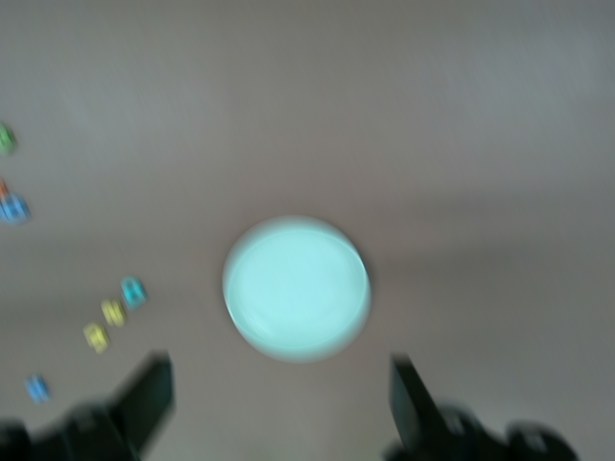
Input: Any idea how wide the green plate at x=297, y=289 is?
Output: 0.20 m.
